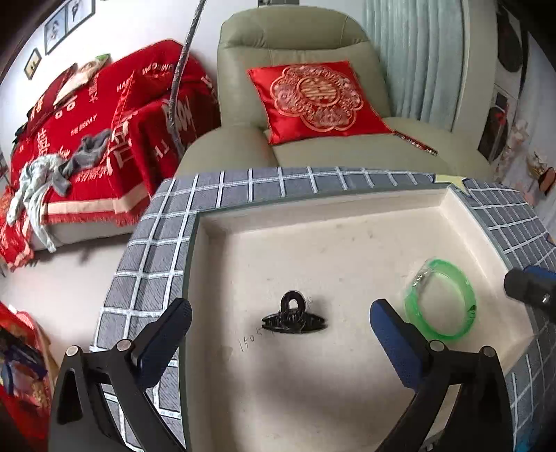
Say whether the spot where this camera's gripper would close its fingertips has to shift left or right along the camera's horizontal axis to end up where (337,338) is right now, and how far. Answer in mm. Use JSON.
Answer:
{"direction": "right", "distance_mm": 41}

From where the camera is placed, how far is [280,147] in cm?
58.3

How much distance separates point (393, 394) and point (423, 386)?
0.085m

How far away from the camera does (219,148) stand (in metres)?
0.468

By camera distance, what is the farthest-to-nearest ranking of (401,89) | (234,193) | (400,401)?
1. (401,89)
2. (234,193)
3. (400,401)

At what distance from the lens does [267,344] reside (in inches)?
5.35

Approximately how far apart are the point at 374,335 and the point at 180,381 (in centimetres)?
13.2

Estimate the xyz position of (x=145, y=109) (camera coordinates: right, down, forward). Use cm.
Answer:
(-43.3, -40.9, 49.4)

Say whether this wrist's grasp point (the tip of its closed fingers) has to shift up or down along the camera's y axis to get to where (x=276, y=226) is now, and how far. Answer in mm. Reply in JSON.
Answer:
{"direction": "up", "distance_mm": 46}

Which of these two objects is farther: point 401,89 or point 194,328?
point 401,89

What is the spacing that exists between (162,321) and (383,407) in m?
0.145

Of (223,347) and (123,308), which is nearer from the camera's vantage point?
(223,347)

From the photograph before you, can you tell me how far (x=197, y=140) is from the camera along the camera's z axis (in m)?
0.510

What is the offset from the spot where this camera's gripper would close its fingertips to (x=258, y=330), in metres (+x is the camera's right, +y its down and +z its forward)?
(-0.016, 0.031, 0.013)

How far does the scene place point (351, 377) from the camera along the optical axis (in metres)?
0.115

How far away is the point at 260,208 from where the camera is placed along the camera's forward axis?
19.1 cm

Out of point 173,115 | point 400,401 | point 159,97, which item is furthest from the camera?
point 159,97

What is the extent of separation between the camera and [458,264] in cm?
16.5

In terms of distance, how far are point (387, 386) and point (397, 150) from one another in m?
0.586

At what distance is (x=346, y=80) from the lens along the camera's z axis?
59.8 centimetres

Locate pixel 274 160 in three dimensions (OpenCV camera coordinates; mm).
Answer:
(-16, -197, 520)

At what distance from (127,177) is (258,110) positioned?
0.534 m

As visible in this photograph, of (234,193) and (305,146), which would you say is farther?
(305,146)

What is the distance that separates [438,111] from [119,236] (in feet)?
5.733

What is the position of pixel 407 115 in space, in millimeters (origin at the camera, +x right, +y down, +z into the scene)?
(627, -601, 793)

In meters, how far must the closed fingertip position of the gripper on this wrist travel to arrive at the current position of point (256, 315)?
0.035

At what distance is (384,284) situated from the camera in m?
0.160
